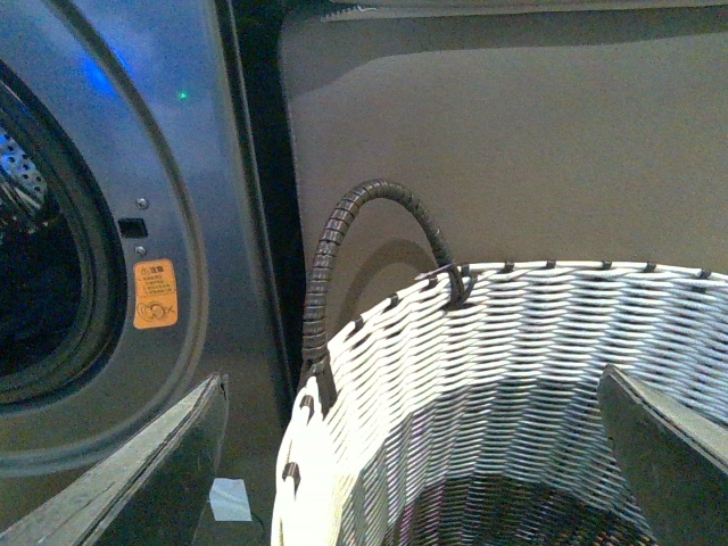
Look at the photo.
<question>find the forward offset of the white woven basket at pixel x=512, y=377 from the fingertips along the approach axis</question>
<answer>Around 8.9 in to go.</answer>
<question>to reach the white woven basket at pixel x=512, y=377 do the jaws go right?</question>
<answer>Yes</answer>
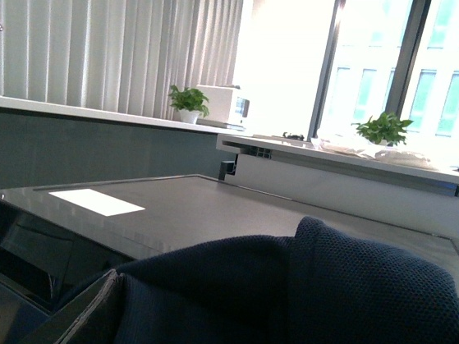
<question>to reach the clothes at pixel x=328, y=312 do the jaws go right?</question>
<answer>Yes</answer>
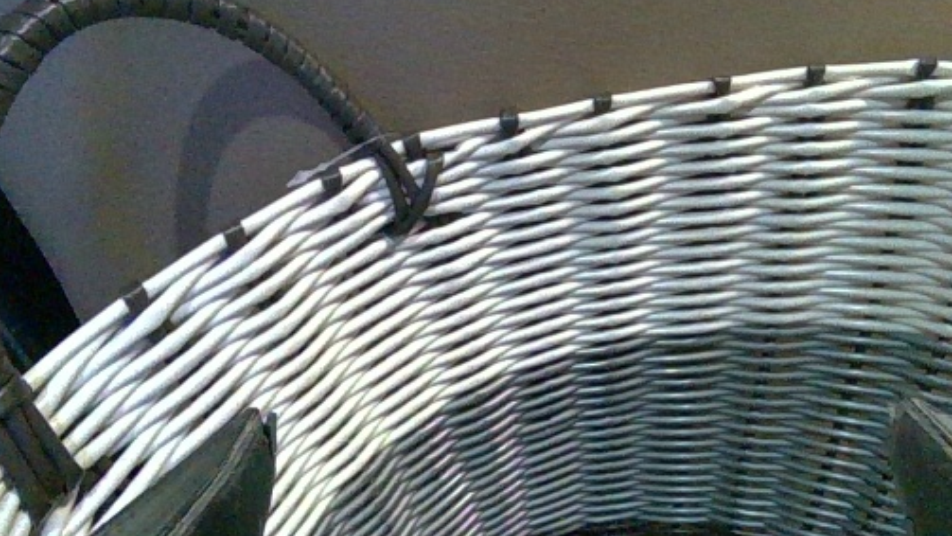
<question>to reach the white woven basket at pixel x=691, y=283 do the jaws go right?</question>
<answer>Yes</answer>
